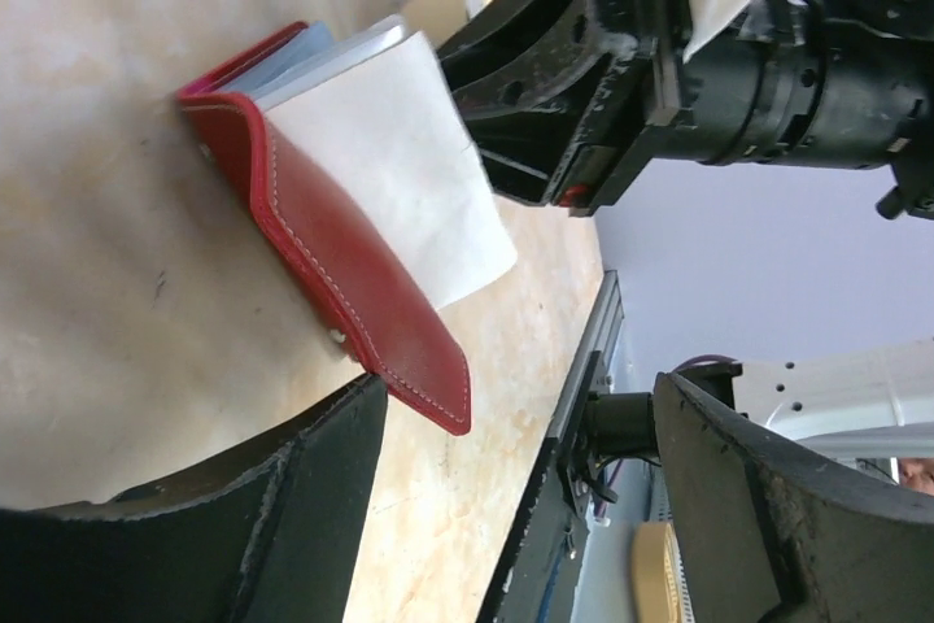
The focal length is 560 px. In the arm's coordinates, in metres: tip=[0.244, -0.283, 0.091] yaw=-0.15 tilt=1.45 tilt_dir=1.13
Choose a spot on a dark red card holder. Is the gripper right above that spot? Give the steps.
Dark red card holder: pixel (359, 288)
Where the gripper would land: (421, 393)
Gap right in the image ~ -0.029 m
Gap up in the image ~ 0.021 m
Image right, in the arm's axes = (cos(yaw), sin(yaw)) = (cos(-0.15), sin(-0.15)) = (0.989, -0.149)
Image up, in the arm's axes = (-sin(yaw), cos(yaw)) = (0.149, 0.989)
Move = gap right * image right + gap up * image up = -0.029 * (0.989, -0.149) + 0.021 * (0.149, 0.989) = (-0.026, 0.025) m
New position = tip + move = (0.244, -0.283) + (-0.026, 0.025) = (0.218, -0.258) m
Distance to move = sqrt((-0.026)**2 + 0.025**2) = 0.036 m
Lined up (within 0.02 m)? 0.036 >= 0.02, so no
